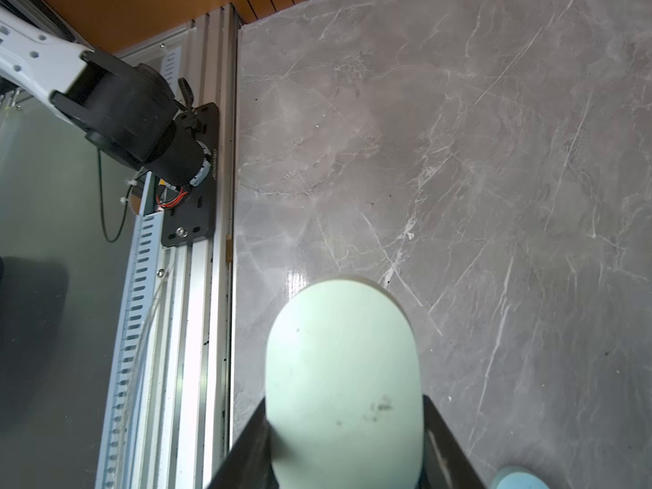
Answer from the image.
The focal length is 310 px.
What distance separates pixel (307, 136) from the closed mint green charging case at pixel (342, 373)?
34.8 centimeters

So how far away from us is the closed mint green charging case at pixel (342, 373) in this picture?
7.5 centimeters

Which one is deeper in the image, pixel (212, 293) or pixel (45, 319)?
Pixel (45, 319)

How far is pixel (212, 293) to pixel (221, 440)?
13.7 centimeters

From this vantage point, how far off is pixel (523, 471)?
20.6 centimeters

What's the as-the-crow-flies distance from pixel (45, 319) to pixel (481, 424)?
52.2 centimeters

